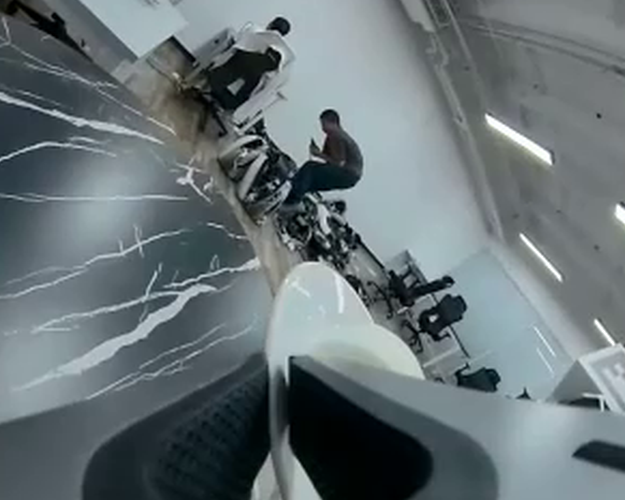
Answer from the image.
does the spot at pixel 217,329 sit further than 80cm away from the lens no
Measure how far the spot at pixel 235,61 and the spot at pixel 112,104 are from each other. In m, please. Around 2.439m.
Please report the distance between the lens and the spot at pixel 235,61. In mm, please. Somewhere near 2473mm.
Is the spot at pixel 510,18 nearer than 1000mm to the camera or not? no
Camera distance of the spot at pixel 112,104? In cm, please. 48.6cm or so.
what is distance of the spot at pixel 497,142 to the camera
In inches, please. Estimated at 201.5in.
